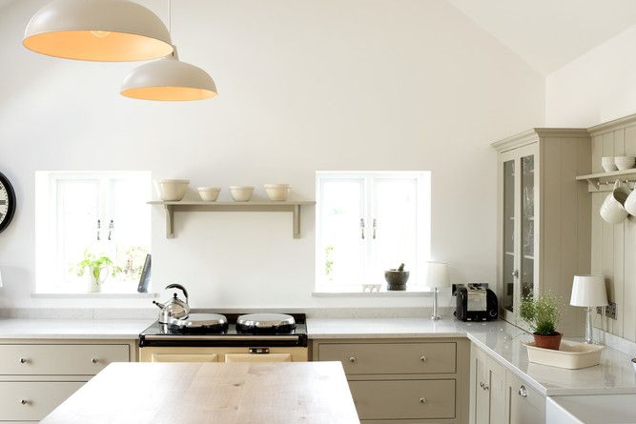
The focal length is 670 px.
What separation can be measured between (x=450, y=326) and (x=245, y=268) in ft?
4.44

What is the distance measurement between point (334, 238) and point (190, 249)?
3.19 feet

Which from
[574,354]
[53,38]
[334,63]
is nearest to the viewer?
[53,38]

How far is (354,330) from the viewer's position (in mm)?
3972

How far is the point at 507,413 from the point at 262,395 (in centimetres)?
144

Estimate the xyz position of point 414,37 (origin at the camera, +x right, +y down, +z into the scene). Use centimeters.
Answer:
(63, -114, 444)

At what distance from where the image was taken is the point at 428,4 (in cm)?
445

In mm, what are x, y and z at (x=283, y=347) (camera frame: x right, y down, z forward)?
(-198, 778, 3839)

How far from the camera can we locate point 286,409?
219 cm

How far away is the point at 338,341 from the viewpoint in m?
3.89

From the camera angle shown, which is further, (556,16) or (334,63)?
(334,63)

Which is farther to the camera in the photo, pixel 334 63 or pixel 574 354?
pixel 334 63

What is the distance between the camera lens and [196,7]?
4349mm

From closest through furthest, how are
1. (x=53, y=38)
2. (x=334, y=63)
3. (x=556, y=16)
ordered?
(x=53, y=38) < (x=556, y=16) < (x=334, y=63)

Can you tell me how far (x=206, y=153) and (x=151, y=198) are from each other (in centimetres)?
49

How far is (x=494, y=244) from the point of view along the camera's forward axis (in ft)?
14.7

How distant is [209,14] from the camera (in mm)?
4358

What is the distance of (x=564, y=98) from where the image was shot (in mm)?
4182

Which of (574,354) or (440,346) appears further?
(440,346)

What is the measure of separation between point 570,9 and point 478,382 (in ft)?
6.79

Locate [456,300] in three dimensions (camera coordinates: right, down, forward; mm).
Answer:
(889, 572, 4334)

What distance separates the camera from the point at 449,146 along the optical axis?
4.44 metres

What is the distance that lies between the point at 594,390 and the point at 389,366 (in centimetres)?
140
